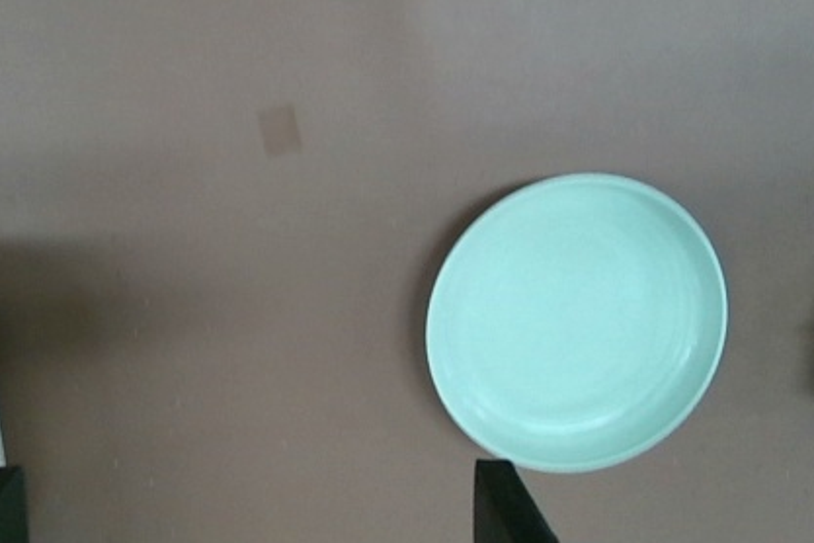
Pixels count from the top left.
> What direction should the gripper shift laterally to get closer to the pale green plate at (576,313)?
Right.
> If we drive the gripper forward 14 cm, do the fingertips go past the point where they'd be even with the pale green plate at (576,313)? Write 1 for yes and 0 for no.
0
